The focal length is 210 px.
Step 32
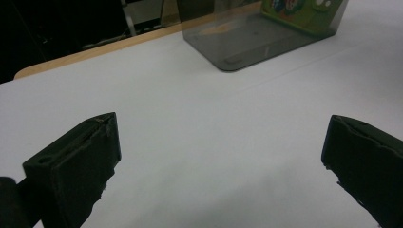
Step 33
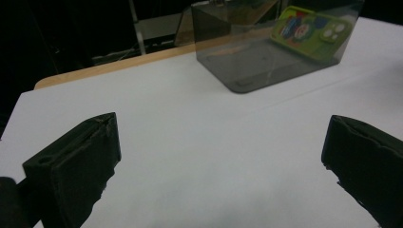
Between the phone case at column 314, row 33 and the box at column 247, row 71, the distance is 0.116 m.
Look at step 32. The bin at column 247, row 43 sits 0.268 m from the camera.
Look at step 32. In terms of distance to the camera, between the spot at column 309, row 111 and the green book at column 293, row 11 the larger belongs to the green book at column 293, row 11.
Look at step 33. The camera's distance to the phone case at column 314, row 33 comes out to 0.297 m.
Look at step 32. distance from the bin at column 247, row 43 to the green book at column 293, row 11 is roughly 0.076 m
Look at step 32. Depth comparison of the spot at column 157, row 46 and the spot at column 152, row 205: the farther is the spot at column 157, row 46.
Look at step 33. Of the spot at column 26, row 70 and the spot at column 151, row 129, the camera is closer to the spot at column 151, row 129.
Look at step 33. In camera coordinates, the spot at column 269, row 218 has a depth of 0.168 m.
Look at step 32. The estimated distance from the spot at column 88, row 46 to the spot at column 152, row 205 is 1.773 m.
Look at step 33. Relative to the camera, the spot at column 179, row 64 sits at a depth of 0.401 m.
